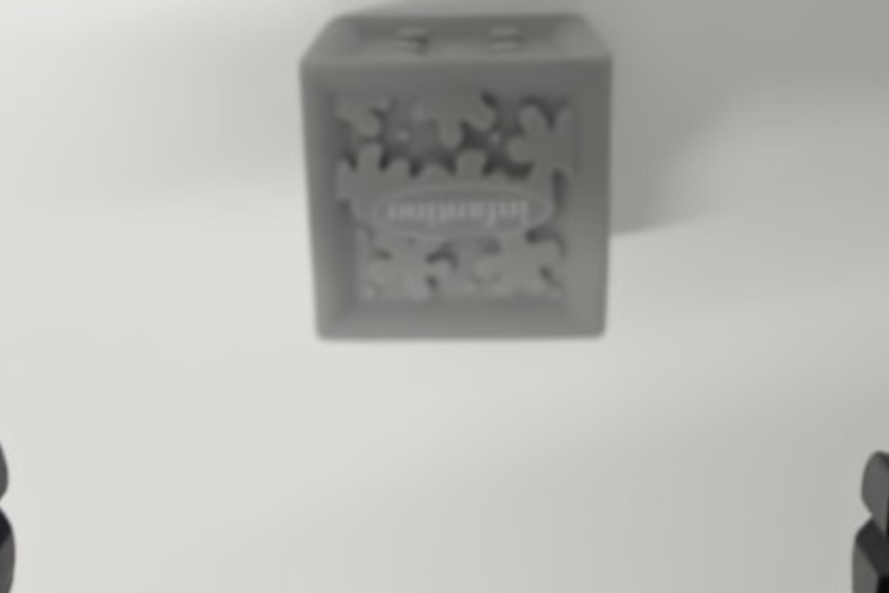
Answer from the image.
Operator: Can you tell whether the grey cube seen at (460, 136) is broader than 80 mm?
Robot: No
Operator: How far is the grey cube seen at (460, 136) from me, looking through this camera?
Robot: Around 0.190 m
